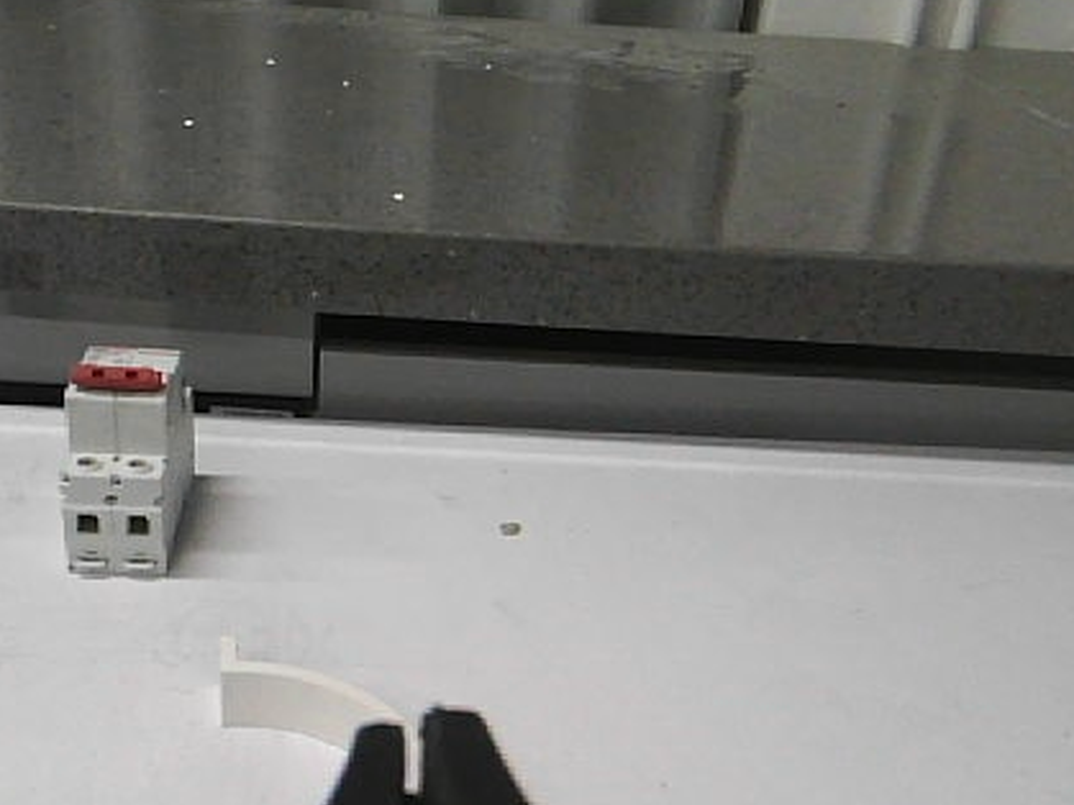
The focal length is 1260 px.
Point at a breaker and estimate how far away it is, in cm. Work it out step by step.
Location: (126, 475)
Opposite edges: (126, 347), (126, 575)
Span in pixels = 575 - 347 = 228 px
Actual span ≈ 8.4 cm
Depth = focal length * actual span / span in pixels = 1260 * 8.4 / 228 = 46.4 cm
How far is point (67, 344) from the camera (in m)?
0.572
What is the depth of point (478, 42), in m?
0.984
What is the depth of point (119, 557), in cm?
46.2
